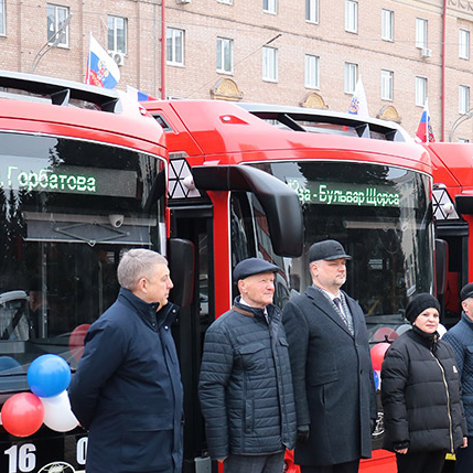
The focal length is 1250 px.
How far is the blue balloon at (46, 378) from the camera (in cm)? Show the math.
Edges: (26, 375), (71, 375)
Actual size ≈ 25.5 cm
Apparent size = 71 - 26 = 45 px
Depth = focal length × actual size / apparent size = 1250 × 25.5 / 45 = 708.3 cm
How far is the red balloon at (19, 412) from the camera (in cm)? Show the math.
Edges: (22, 392), (22, 437)
Actual size ≈ 25.3 cm
Apparent size = 437 - 392 = 45 px
Depth = focal length × actual size / apparent size = 1250 × 25.3 / 45 = 702.8 cm
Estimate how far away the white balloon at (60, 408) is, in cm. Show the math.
Edges: (53, 396), (65, 432)
Actual size ≈ 21.8 cm
Apparent size = √((65 - 53)² + (432 - 396)²) = 38 px
Depth = focal length × actual size / apparent size = 1250 × 21.8 / 38 = 717.1 cm
